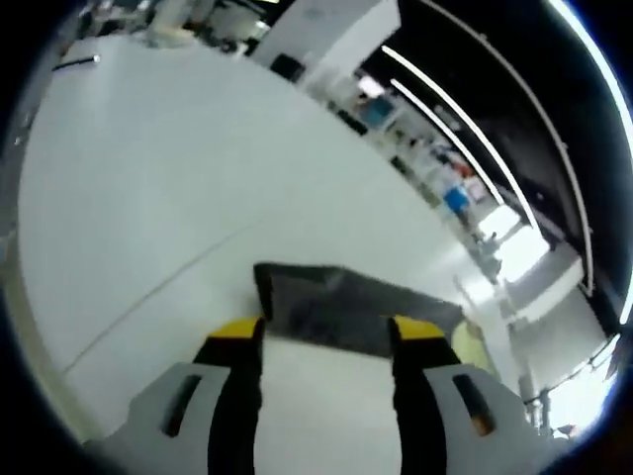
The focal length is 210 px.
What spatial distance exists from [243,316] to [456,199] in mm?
2677

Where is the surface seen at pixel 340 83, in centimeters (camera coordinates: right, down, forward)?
(18.4, -173.5, 201.9)

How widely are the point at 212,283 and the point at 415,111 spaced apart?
6.84m

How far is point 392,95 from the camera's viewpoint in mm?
5014

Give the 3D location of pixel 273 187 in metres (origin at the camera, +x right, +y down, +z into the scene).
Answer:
(-0.062, -0.054, 0.245)

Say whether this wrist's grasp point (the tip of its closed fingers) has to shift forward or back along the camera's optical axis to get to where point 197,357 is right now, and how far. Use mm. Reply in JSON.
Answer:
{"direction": "back", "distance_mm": 59}

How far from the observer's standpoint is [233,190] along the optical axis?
0.653 ft

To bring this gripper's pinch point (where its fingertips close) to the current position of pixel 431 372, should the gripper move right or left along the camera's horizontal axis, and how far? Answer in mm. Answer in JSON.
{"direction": "right", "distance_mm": 41}

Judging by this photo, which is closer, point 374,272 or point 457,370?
point 457,370

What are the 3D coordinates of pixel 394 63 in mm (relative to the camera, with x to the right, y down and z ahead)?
(1907, -4640, 4200)

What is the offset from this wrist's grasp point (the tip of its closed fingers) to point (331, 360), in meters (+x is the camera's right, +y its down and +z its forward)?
(0.008, 0.053, 0.022)

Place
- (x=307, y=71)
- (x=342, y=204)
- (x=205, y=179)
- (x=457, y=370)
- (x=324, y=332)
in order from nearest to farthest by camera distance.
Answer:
(x=457, y=370) < (x=324, y=332) < (x=205, y=179) < (x=342, y=204) < (x=307, y=71)

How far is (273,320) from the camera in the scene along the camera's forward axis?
14.0cm

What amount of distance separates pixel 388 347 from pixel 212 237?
0.653 ft

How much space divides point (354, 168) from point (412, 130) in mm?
6369

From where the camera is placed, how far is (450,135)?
484.1 centimetres

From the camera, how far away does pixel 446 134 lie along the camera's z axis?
4958mm

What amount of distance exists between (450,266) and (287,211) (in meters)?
0.55

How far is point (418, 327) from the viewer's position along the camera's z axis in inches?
3.62

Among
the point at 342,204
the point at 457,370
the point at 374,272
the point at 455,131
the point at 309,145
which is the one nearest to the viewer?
the point at 457,370

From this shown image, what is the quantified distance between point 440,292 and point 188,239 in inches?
17.35

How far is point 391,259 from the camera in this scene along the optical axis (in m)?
0.32

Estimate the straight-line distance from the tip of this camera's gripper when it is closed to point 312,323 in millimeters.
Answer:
42

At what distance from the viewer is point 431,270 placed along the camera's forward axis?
420mm

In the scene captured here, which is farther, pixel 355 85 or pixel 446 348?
pixel 355 85

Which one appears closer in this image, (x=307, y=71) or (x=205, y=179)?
(x=205, y=179)

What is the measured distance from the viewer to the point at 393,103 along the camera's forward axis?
73.94 inches
